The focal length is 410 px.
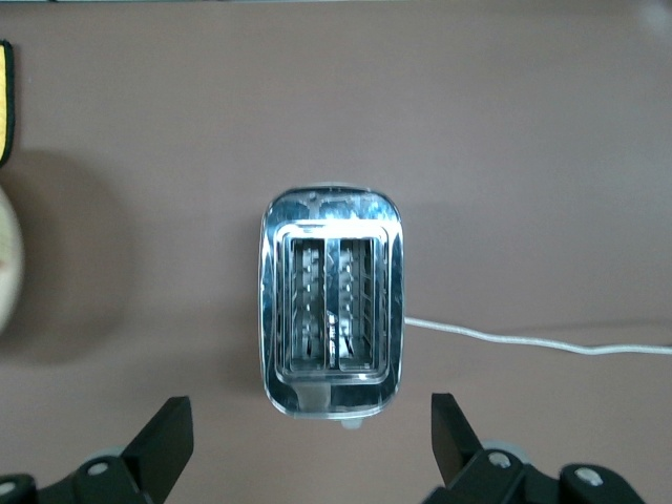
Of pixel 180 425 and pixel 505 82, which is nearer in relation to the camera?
pixel 180 425

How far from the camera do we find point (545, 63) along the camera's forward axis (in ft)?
2.039

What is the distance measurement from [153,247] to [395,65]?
1.472ft

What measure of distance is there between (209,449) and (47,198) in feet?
1.431

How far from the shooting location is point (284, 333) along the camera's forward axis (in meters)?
0.429

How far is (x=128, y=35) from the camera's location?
0.584m

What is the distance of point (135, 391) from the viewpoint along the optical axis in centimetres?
59.2

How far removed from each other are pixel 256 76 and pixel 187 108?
4.42 inches

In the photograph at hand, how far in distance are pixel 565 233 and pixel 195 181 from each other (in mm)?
568

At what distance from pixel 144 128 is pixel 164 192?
0.319 feet

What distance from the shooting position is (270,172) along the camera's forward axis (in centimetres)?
60.1

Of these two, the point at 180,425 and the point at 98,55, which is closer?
the point at 180,425

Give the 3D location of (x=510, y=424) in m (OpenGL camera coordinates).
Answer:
(0.269, -0.267, -0.630)

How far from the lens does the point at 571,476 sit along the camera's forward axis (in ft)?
0.315

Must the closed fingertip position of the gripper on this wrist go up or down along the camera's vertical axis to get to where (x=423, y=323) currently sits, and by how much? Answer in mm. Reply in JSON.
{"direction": "down", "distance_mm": 47}

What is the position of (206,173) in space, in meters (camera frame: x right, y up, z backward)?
(-0.194, 0.117, -0.595)

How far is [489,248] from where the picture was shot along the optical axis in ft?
2.041

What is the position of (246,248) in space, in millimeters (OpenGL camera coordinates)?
(-136, 8, -600)

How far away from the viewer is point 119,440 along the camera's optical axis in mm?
592

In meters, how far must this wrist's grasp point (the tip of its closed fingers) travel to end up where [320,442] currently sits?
0.504

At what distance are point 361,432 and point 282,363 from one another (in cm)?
26.1

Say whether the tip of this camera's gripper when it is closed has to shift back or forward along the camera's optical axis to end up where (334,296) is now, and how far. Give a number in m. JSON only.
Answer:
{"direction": "forward", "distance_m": 0.268}

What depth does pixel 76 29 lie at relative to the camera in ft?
1.900

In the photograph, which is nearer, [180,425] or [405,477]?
[180,425]

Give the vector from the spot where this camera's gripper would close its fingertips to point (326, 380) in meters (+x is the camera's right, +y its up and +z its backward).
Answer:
(-0.002, -0.075, -0.267)
